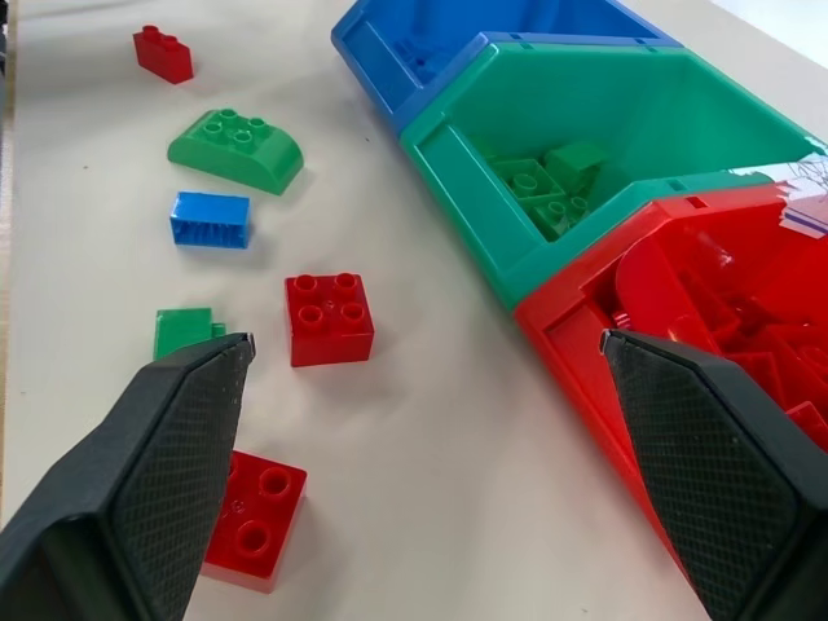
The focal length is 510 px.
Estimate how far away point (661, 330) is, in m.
0.173
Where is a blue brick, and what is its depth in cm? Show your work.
Location: (202, 219)
Opposite edges: (171, 217), (247, 223)
Size in the image = √((247 − 171)² + (223 − 217)²) = 76 px
Actual size ≈ 3.2 cm
Distance = focal length × actual size ÷ size in the image = 510 × 3.2 ÷ 76 = 21.5 cm
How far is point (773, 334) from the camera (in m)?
0.198
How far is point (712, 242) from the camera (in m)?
0.201
